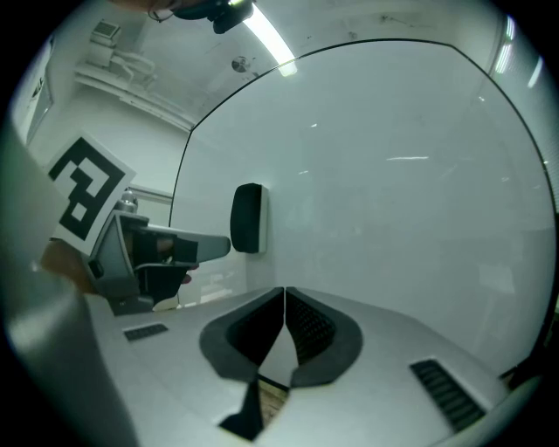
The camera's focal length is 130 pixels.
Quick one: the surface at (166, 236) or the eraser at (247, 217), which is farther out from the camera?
eraser at (247, 217)

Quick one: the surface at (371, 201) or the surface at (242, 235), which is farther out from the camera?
surface at (242, 235)

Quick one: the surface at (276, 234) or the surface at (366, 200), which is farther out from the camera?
surface at (276, 234)

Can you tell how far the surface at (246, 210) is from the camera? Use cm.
19.5

